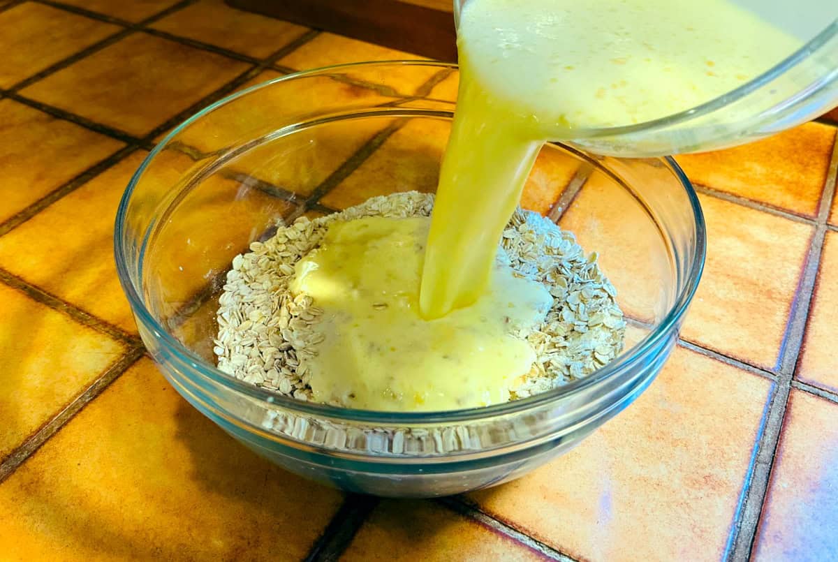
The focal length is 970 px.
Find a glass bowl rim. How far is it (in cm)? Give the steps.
Position in the image: (394, 416)
Edge pixels: (117, 274), (679, 320)
Span in the image = √((679 - 117)² + (320 - 274)²) = 564 px
Actual span ≈ 20.7 cm
Depth = focal length × actual span / span in the image = 970 × 20.7 / 564 = 35.6 cm
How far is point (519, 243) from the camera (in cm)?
49.6
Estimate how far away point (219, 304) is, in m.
0.468
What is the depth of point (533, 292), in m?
0.466
